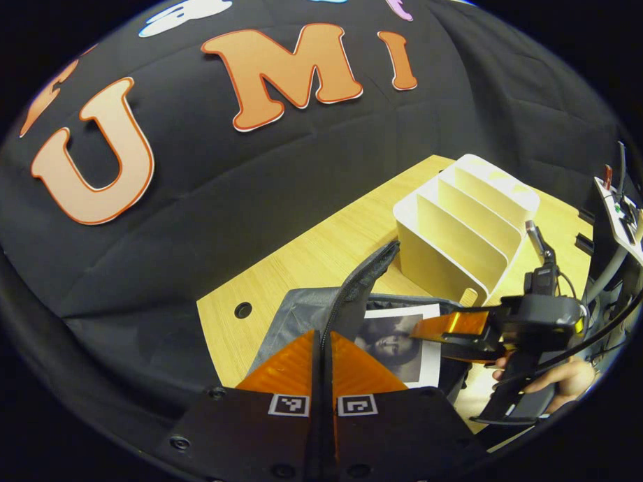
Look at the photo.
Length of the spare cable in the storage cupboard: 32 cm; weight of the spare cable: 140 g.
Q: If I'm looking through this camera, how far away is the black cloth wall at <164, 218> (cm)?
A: Approx. 44.5 centimeters.
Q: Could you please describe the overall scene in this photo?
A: A gripper with orange fingers holds the edge of a dark grey fabric item on a light wooden table, where a printed picture of a face and a cream-coloured divided organizer can also be seen. A second device with an orange tip is held by a hand on the right. Black cloth hangs behind the table, decorated with large orange letters.
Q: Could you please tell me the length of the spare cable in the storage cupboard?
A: It is 32 cm.
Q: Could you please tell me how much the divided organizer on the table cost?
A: I'm sorry, but I can't tell its price from the photo.
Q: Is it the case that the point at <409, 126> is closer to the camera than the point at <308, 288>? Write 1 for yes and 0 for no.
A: 0
